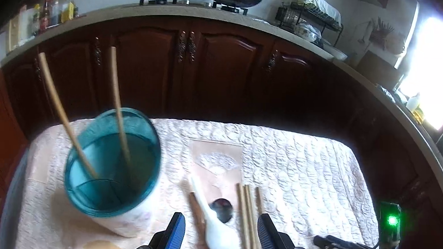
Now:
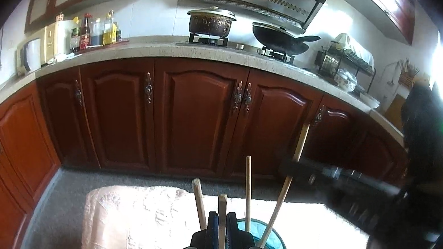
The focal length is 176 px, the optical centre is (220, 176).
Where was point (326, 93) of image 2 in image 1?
[277, 37]
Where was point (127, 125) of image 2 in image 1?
[81, 90]
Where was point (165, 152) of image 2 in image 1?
hidden
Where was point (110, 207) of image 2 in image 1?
[43, 144]
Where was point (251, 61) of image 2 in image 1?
[193, 11]
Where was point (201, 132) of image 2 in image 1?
[150, 85]
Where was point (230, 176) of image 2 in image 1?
hidden
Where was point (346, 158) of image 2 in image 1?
[310, 107]
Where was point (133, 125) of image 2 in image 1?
[86, 89]
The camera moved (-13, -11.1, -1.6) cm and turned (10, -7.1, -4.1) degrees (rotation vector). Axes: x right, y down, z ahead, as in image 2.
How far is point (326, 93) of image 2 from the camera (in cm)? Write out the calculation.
Match in image 1: (277, 37)
Lens distortion: too large to triangulate
Depth by eye ≈ 70.2 cm
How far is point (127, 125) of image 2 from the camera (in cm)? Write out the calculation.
Match in image 1: (81, 90)
Lens distortion: too large to triangulate
Depth by eye ≈ 78.2 cm
